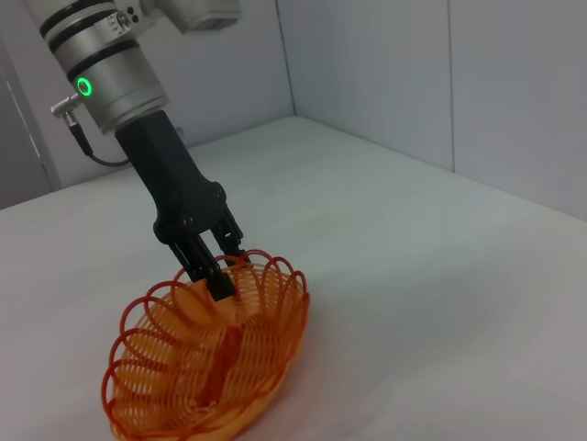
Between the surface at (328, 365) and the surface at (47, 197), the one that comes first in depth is the surface at (328, 365).
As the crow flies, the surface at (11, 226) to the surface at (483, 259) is 0.594 m.
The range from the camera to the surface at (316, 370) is 0.395 m.
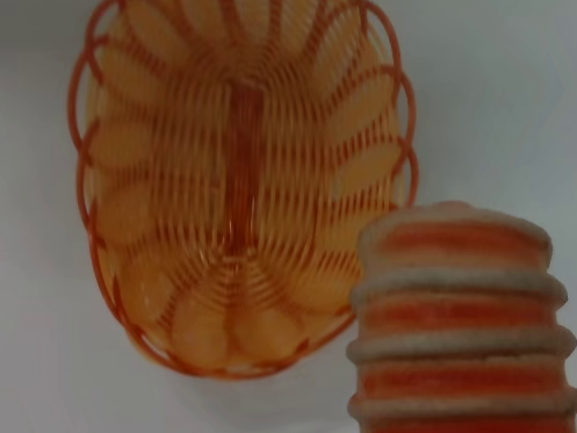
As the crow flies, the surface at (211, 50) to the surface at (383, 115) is 0.081 m.
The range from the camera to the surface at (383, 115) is 0.303 m.
